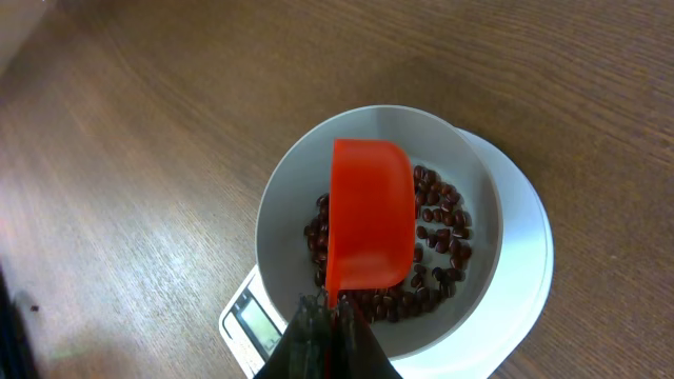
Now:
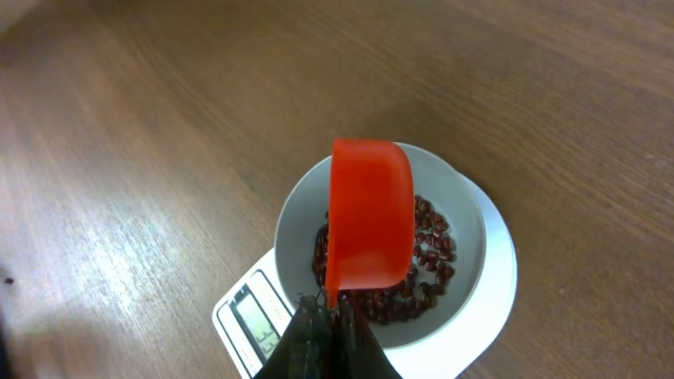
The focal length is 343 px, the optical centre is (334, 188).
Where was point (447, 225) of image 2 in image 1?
[457, 196]
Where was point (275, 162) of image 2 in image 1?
[267, 152]
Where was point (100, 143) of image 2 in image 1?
[99, 160]
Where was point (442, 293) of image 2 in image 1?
[460, 278]
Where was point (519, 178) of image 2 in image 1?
[544, 127]
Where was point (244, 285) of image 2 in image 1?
[246, 290]
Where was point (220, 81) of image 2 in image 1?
[204, 75]
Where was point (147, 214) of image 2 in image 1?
[149, 225]
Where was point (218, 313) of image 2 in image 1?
[224, 322]
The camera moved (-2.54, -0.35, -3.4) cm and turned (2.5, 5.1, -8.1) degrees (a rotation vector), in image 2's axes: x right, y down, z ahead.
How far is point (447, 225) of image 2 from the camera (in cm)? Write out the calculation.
Match in image 1: (457, 196)
Lens distortion: small
Without the rotation = (457, 196) rotated by (-2.5, -5.1, 8.1) degrees = (421, 225)
Disparity in x = 421 - 447 = -26 px
Pixels from centre = 421 - 334 = 87 px
Depth = (focal length × move right - pixels from centre × move ahead) / disparity = (343 × (-2.54) - 87 × (-3.4)) / (-26) = (-871.22 - (-295.8)) / (-26) = -575.42 / (-26) = 22.1 cm
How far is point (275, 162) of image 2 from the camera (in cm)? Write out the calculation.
Match in image 1: (267, 152)
Lens distortion: small
Without the rotation = (267, 152) rotated by (-2.5, -5.1, 8.1) degrees = (240, 155)
Disparity in x = 240 - 275 = -35 px
Pixels from centre = 240 - 334 = -94 px
Depth = (focal length × move right - pixels from centre × move ahead) / disparity = (343 × (-2.54) - (-94) × (-3.4)) / (-35) = (-871.22 - 319.6) / (-35) = -1190.82 / (-35) = 34.0 cm
